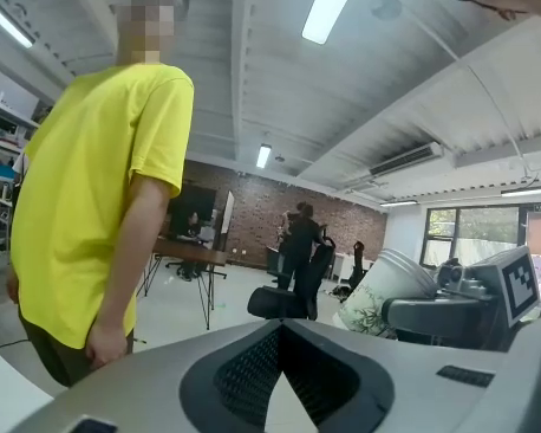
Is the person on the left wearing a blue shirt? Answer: No, the shirt is bright yellow.
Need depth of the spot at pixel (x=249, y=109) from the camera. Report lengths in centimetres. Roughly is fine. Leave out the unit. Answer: 267
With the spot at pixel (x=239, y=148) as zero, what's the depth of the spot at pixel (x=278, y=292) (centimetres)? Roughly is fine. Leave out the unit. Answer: -267
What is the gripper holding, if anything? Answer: Nothing that can be seen.
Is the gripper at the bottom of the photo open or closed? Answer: It looks closed, with its tips together.
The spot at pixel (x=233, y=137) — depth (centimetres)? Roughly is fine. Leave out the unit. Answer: 361
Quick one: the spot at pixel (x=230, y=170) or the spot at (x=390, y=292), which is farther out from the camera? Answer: spot at pixel (x=230, y=170)
